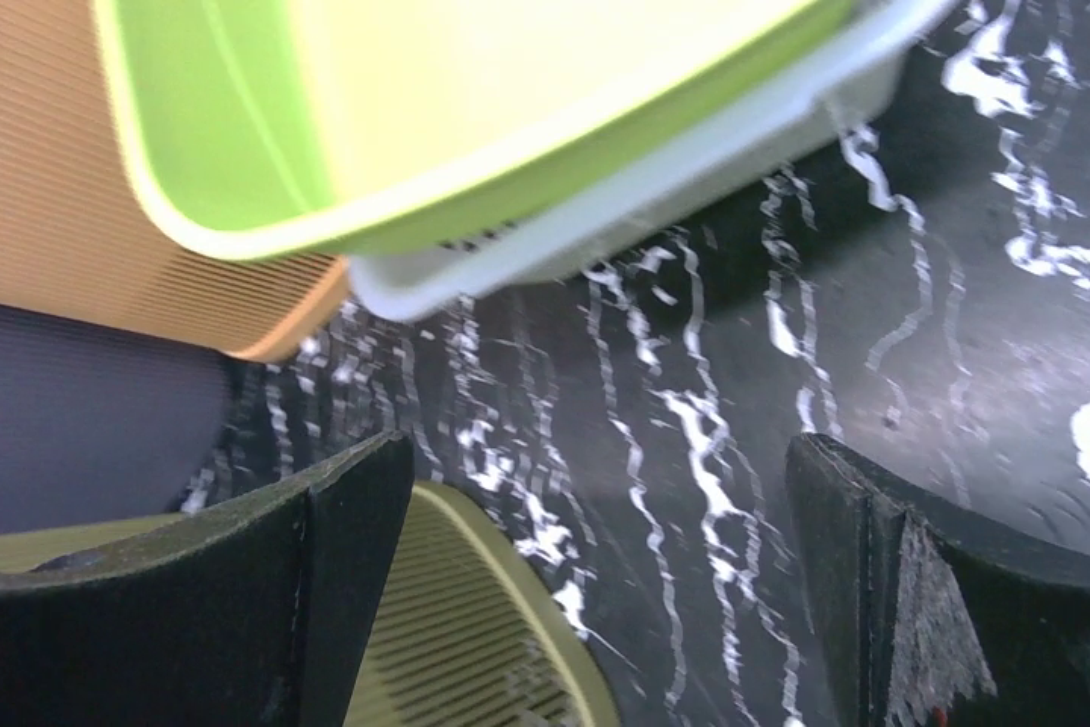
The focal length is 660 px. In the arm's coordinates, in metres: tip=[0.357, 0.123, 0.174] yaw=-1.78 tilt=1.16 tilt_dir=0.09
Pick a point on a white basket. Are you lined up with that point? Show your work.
White basket: at (772, 127)
Going straight down, the gripper lands at: (813, 468)
Error right in the picture ≈ 0.025 m (as if seen from straight overhead; perspective puts the point's pixel left of the landing spot)
Error up in the picture ≈ 0.098 m
Picture right, in the arm's axes = (cos(yaw), sin(yaw)) = (cos(-1.78), sin(-1.78)) = (-0.208, -0.978)
Picture up, in the arm's axes = (-sin(yaw), cos(yaw)) = (0.978, -0.208)
Move = error right × picture right + error up × picture up = 0.025 × (-0.208, -0.978) + 0.098 × (0.978, -0.208) = (0.091, -0.045) m
Goal = tip + move = (0.357, 0.123) + (0.091, -0.045) = (0.448, 0.078) m
Length of the move = √(0.091² + (-0.045)²) = 0.102 m
Lined up (within 0.02 m)? 0.102 ≥ 0.02, so no
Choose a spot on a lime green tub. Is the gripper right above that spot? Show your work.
Lime green tub: at (362, 127)
Going straight down, the gripper lands at: (813, 468)
Error right in the picture ≈ -0.158 m
Error up in the picture ≈ 0.151 m
Picture right, in the arm's axes = (cos(yaw), sin(yaw)) = (cos(-1.78), sin(-1.78)) = (-0.208, -0.978)
Picture up, in the arm's axes = (-sin(yaw), cos(yaw)) = (0.978, -0.208)
Move = error right × picture right + error up × picture up = -0.158 × (-0.208, -0.978) + 0.151 × (0.978, -0.208) = (0.181, 0.123) m
Goal = tip + move = (0.357, 0.123) + (0.181, 0.123) = (0.538, 0.246) m
Length of the move = √(0.181² + 0.123²) = 0.219 m
Lined up (within 0.02 m)? 0.219 ≥ 0.02, so no
